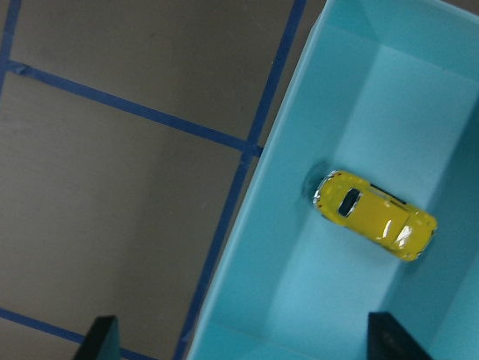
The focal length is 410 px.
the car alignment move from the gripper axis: Right by 10.4 cm / up by 1.6 cm
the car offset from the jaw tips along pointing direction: 19.0 cm
